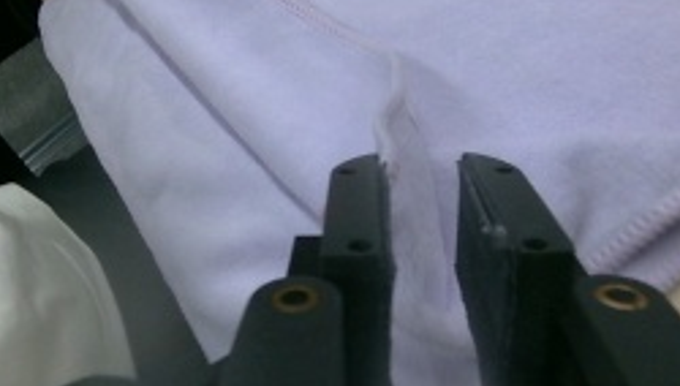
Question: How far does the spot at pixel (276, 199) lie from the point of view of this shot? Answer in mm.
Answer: Approximately 203 millimeters.

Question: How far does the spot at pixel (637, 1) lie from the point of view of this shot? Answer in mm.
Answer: Approximately 197 millimeters.

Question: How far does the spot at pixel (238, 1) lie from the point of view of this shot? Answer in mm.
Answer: Approximately 257 millimeters.

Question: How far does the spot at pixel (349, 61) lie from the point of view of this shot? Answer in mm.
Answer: Approximately 219 millimeters.

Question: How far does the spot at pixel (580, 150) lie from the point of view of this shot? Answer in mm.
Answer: Approximately 170 millimeters.

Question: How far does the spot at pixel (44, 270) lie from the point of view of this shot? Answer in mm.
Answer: Approximately 288 millimeters.

